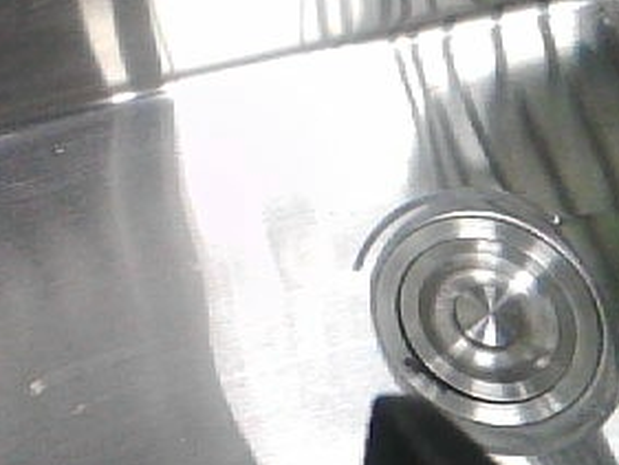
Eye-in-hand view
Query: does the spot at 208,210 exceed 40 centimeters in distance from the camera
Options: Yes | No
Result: Yes
